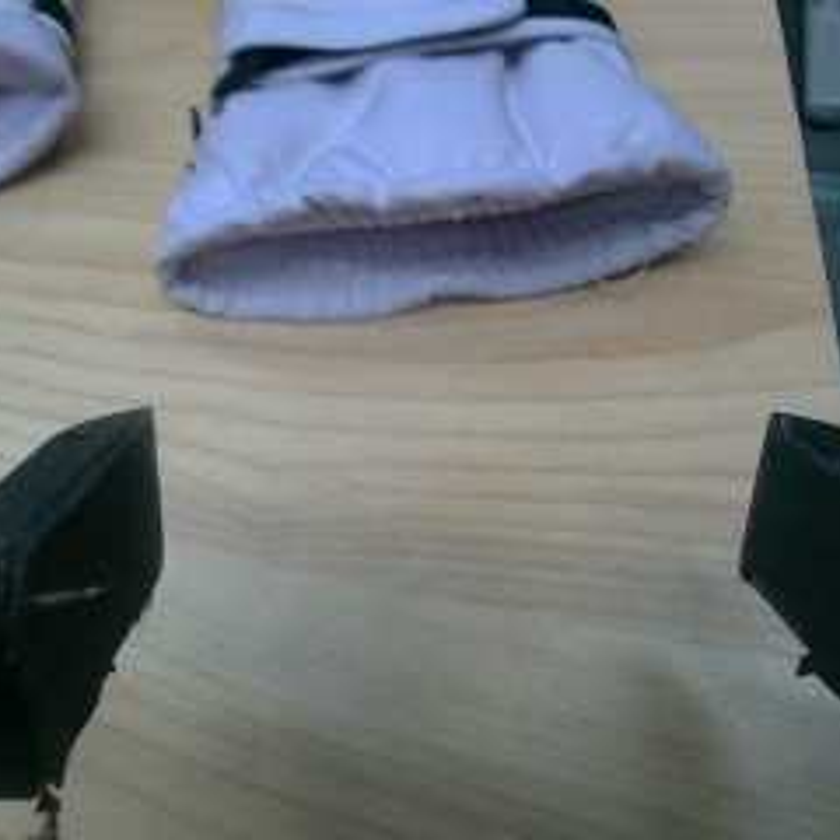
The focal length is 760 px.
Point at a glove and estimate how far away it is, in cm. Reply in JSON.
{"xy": [446, 155], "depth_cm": 14.8}
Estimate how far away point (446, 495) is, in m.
0.138
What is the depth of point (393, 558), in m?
0.131
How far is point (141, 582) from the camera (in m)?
0.090
